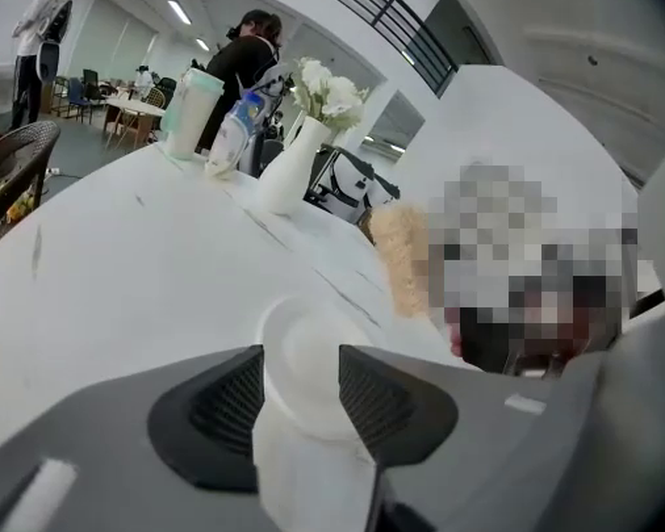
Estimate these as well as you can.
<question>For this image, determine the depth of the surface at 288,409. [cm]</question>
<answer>I'd say 13.6 cm.</answer>
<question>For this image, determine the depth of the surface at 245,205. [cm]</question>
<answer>I'd say 34.4 cm.</answer>
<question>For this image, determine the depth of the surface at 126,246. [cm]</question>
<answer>I'd say 13.0 cm.</answer>
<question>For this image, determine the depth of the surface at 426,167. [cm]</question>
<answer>I'd say 257.6 cm.</answer>
